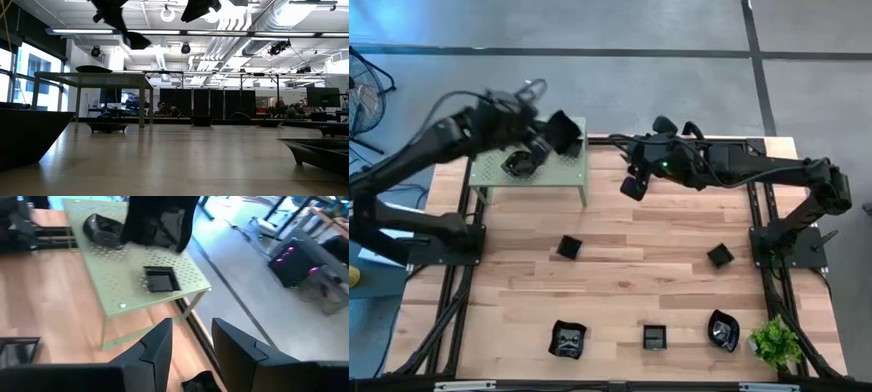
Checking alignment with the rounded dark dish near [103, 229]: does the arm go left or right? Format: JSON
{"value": "left"}
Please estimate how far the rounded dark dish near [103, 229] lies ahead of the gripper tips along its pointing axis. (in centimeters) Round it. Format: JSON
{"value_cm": 28}
